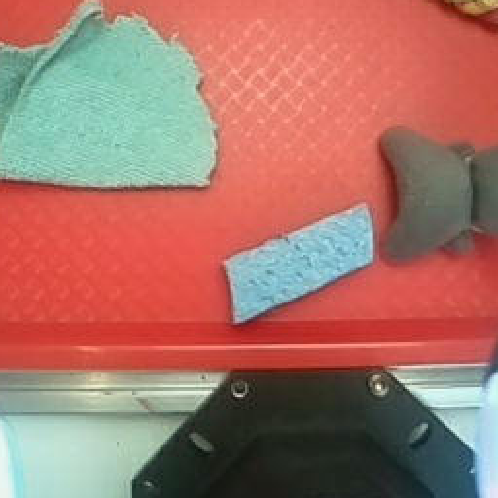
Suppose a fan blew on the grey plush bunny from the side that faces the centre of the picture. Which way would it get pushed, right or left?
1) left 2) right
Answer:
2
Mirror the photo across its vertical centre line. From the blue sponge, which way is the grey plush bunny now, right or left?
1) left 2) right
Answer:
1
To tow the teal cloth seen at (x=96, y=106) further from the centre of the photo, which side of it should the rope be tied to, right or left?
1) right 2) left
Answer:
2
